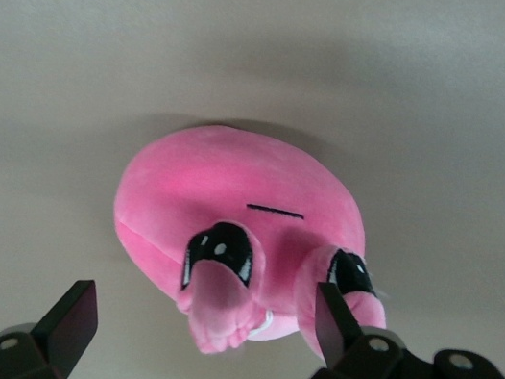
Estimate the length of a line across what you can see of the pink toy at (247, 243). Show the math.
Actual size: about 14.4 cm
Opposite edges: (156, 285), (350, 197)
Size in the image = sqrt((350 - 156)^2 + (285 - 197)^2) = 213 px
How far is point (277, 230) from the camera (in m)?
0.22
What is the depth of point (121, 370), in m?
0.41
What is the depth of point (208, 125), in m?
0.32
